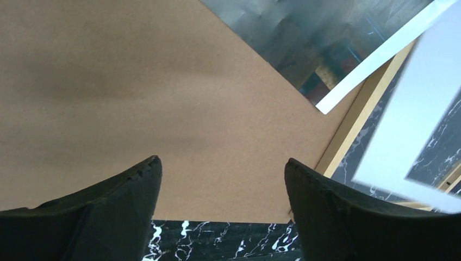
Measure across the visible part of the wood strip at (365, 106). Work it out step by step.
True size ≈ 2.0 cm
Endpoints: (355, 100), (371, 110)
Size in the image = √((371 - 355)² + (110 - 100)²) = 19 px
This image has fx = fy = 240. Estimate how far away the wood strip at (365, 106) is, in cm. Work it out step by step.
Depth = focal length × true size / size in the image = 240 × 2.0 / 19 = 25.3 cm
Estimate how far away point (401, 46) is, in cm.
23.3
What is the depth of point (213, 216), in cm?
29.3
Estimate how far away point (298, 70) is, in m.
0.217
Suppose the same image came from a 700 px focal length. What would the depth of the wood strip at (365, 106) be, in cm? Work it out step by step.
Depth = focal length × true size / size in the image = 700 × 2.0 / 19 = 73.7 cm
